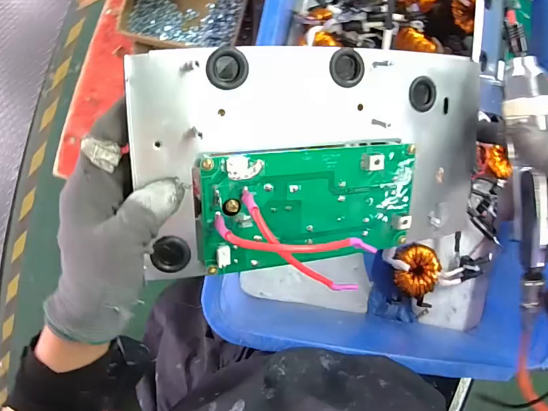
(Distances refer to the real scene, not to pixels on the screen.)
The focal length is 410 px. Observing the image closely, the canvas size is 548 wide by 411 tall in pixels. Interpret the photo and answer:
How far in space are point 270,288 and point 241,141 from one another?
33.9 centimetres

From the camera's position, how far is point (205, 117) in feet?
0.783

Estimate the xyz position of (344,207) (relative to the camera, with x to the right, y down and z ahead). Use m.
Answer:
(0.049, 0.002, 0.279)

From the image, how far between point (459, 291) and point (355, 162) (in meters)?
0.405

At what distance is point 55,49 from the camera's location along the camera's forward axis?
1.335 m

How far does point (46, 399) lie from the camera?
0.229m

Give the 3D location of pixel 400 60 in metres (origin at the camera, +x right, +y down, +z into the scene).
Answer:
(0.093, -0.103, 0.272)

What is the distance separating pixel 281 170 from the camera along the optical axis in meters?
0.256

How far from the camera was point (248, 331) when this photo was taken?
0.378m

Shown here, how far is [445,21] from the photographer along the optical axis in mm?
516

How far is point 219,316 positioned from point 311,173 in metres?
0.185

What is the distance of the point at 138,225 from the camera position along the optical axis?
0.218m

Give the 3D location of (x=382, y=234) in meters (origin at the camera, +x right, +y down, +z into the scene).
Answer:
(0.081, 0.022, 0.297)

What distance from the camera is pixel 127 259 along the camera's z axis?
0.221 meters

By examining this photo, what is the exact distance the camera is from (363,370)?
0.315 m
